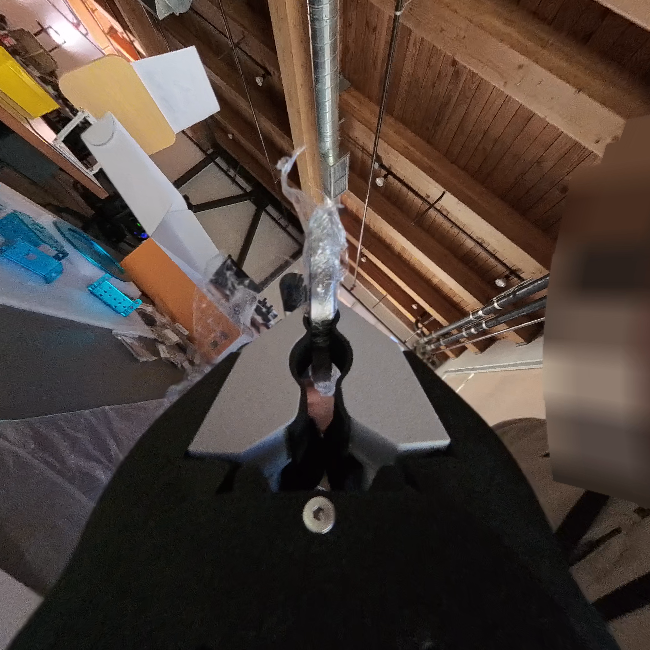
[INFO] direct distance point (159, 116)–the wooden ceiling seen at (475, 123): 2.67 m
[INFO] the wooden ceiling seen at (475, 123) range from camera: 2.49 m
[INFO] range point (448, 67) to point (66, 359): 3.30 m
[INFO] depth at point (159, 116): 1.07 m
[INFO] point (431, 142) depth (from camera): 2.98 m
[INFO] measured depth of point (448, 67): 2.32 m
